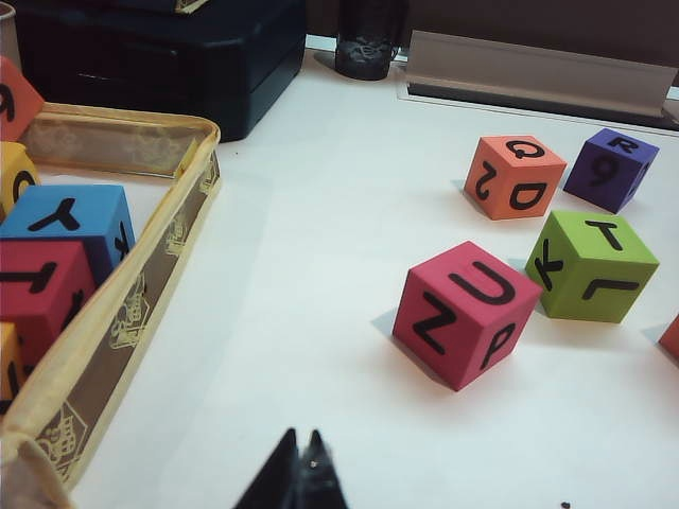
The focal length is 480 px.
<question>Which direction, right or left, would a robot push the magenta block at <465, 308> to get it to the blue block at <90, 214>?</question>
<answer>Left</answer>
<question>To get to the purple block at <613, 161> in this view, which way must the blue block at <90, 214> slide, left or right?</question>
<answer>Right</answer>
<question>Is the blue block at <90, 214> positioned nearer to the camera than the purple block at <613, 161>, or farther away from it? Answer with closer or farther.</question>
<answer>Closer</answer>
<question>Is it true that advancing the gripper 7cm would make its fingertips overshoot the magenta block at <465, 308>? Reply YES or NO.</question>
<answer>NO</answer>
